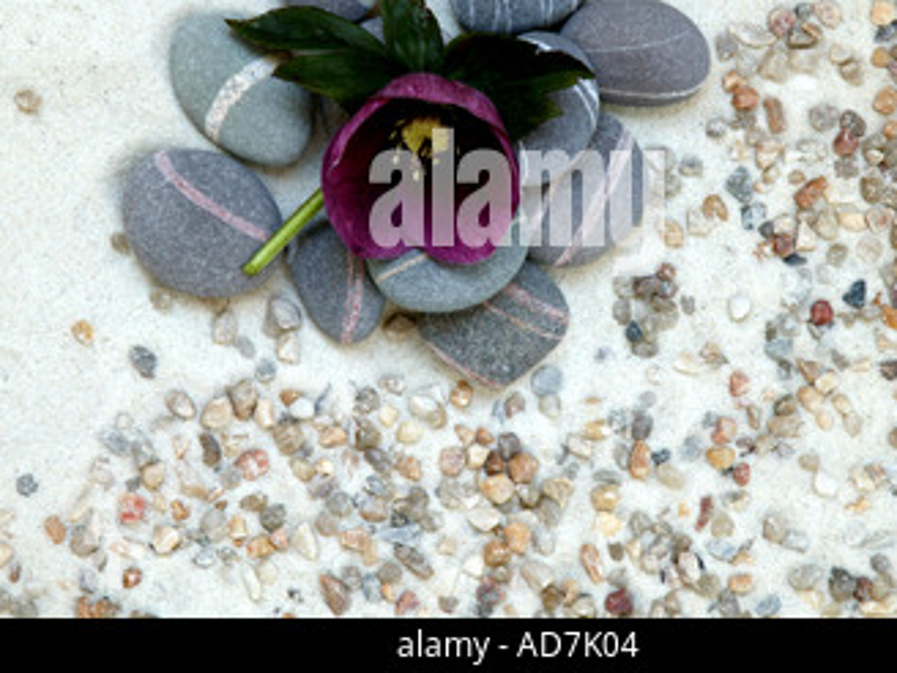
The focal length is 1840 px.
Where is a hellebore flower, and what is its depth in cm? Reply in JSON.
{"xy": [414, 124], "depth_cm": 56.2}
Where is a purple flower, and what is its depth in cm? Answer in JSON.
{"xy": [422, 173], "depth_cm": 57.0}
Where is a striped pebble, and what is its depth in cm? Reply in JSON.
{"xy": [198, 220], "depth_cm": 56.7}
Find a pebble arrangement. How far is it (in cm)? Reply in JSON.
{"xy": [283, 121], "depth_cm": 57.7}
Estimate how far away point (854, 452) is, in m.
0.609
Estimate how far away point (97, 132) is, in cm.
57.4
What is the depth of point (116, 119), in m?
0.575
